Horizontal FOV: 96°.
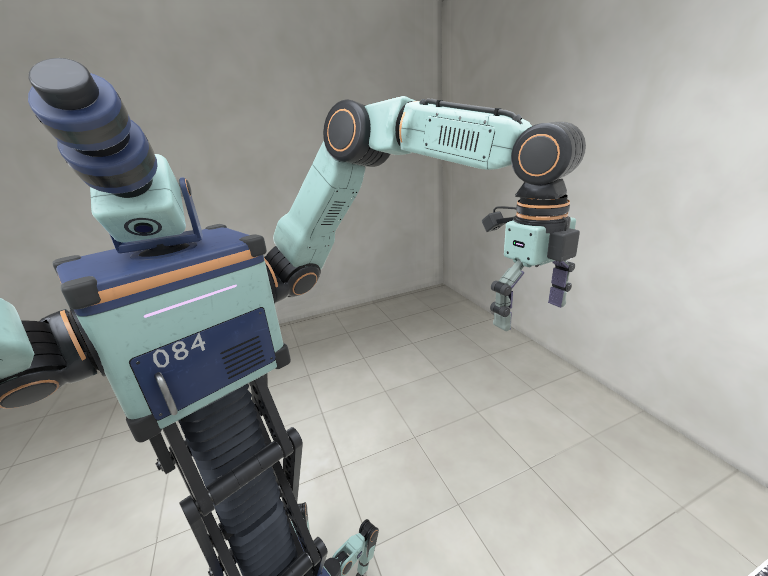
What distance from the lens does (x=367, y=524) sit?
135.9 cm

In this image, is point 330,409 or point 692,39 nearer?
point 692,39

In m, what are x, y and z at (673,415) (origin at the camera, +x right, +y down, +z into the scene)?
(1.636, 0.720, 1.955)

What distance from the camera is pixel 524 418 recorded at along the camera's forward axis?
2121 millimetres

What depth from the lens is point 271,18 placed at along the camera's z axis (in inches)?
101.58

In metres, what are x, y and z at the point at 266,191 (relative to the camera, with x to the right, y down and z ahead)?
(-1.013, -0.832, 2.983)

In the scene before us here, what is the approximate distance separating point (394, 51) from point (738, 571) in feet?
12.392

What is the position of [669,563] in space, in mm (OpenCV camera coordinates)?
(1144, 1104, 1387)

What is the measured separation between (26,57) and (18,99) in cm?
26.3

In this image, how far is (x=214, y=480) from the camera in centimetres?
77.0

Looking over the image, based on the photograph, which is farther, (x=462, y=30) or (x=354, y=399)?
(x=462, y=30)

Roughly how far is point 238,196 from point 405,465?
2.423 meters

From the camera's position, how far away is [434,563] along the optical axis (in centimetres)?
144.8

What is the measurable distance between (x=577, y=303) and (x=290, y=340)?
2.347m

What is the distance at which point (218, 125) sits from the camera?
2684 millimetres

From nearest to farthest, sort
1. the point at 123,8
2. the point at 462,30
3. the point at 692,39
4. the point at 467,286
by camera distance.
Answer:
the point at 692,39, the point at 123,8, the point at 462,30, the point at 467,286

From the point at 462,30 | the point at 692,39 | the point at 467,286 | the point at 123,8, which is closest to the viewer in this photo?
the point at 692,39

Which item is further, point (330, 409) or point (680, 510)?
point (330, 409)

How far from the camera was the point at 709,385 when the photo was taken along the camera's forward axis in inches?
69.14

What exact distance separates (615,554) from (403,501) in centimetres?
90.4

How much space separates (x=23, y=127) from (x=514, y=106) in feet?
10.942

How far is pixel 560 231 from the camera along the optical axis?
0.431 m

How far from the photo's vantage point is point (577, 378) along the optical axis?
7.911 ft
